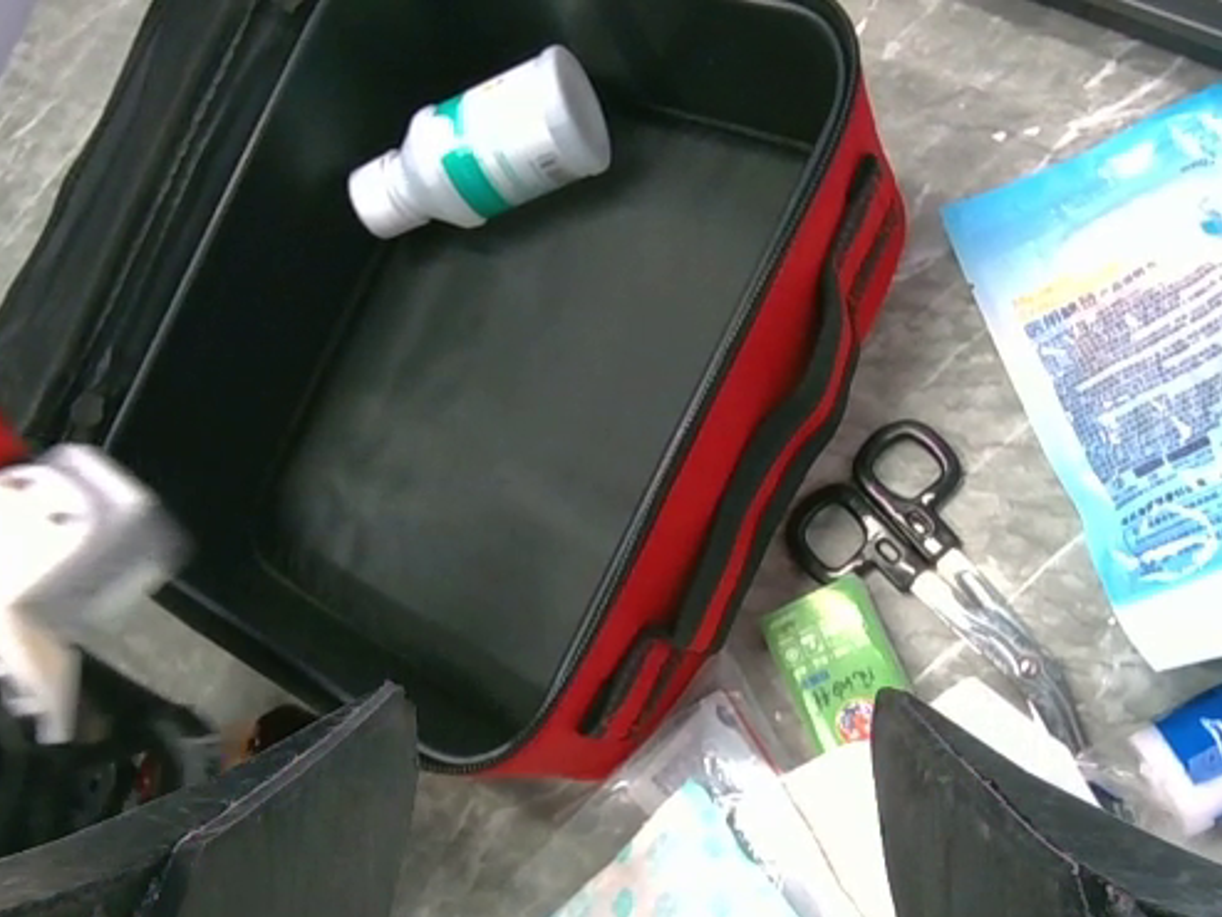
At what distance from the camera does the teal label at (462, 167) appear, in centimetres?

36.4 centimetres

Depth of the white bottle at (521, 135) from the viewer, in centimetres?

35.4 centimetres

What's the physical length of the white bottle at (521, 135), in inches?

4.2 inches

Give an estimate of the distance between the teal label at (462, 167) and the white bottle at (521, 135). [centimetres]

2.7 centimetres

